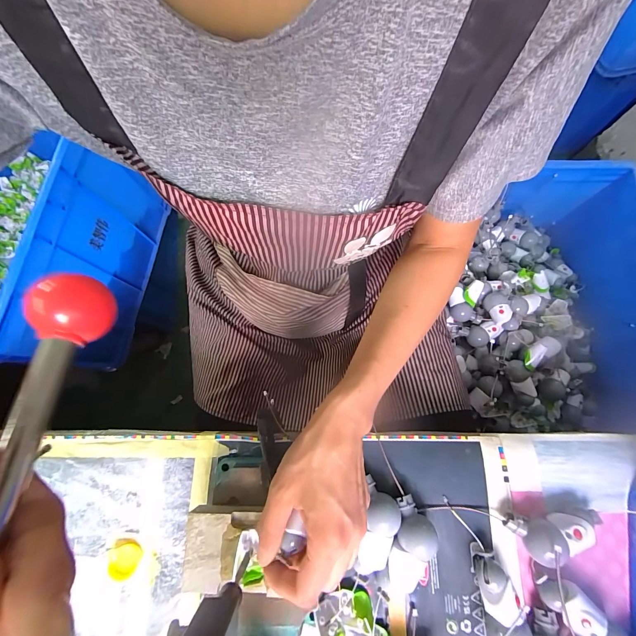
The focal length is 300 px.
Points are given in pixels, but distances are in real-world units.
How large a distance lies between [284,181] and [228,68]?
0.069 m

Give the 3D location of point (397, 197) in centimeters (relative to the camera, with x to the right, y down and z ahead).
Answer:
(5.8, -8.8, 22.2)

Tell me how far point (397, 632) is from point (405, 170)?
40.7cm

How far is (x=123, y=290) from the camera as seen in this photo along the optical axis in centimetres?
76.5

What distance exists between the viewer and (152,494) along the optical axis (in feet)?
1.038

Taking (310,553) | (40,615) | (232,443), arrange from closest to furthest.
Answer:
(40,615) → (310,553) → (232,443)

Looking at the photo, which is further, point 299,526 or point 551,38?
point 299,526

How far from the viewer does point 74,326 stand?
0.150 metres

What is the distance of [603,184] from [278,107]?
2.549 ft

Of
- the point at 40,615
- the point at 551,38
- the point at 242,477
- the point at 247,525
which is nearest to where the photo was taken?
the point at 40,615

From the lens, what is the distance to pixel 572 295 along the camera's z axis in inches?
26.15

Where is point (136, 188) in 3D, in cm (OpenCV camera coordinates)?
(-45.0, -32.1, 75.8)

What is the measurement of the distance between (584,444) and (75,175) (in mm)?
890

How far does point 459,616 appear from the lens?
294mm

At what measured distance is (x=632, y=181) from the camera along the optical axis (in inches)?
23.37

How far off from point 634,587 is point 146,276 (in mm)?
1021

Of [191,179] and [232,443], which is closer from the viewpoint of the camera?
[191,179]

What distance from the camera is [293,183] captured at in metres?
0.214

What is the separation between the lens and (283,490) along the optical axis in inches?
8.97

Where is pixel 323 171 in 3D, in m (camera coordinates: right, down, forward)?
(0.003, -0.097, 0.202)

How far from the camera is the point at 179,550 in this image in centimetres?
30.5

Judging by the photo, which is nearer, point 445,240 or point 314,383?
point 445,240

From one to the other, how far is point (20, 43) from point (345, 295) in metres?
0.365
